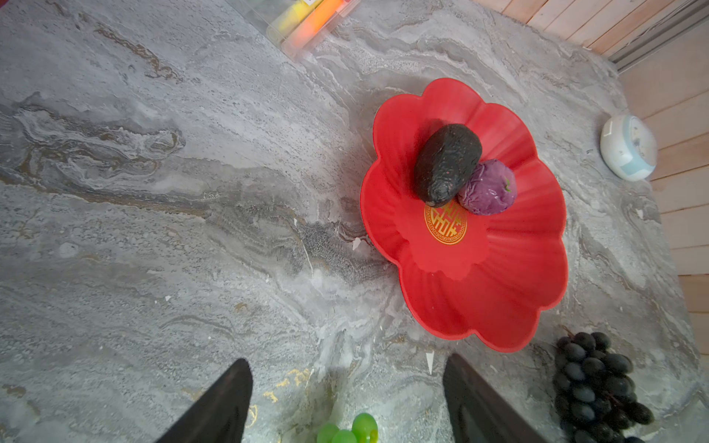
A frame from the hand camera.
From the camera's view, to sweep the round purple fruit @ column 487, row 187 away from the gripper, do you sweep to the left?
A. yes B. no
B
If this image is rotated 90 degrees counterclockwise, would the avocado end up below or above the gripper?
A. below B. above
B
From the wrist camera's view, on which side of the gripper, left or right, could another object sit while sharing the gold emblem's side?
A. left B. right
B
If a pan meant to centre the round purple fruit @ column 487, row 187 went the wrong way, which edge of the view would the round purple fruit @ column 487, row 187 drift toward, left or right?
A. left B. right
B
